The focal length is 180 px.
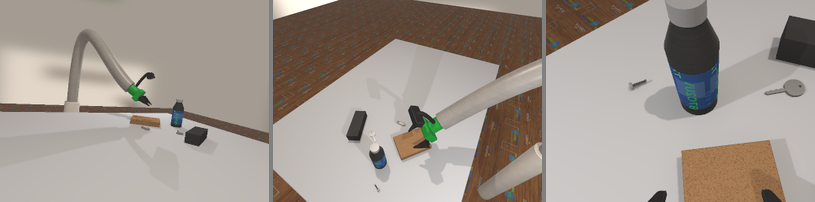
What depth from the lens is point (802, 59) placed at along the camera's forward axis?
0.242 meters

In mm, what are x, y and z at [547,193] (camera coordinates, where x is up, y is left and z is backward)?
(-104, 142, -209)

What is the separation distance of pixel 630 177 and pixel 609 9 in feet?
5.279

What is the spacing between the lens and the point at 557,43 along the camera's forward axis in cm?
143.6

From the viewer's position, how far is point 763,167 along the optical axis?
6.28 inches

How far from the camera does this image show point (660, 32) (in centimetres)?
33.0

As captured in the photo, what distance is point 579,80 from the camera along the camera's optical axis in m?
0.296

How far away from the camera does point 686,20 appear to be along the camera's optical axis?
14.0 centimetres

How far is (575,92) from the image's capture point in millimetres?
284

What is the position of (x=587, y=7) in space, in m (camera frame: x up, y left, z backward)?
(0.651, 0.643, -1.623)

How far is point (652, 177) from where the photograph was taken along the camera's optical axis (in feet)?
0.648

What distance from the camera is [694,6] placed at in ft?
0.440

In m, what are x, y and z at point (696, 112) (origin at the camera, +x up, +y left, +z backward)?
(-0.016, -0.024, -0.226)
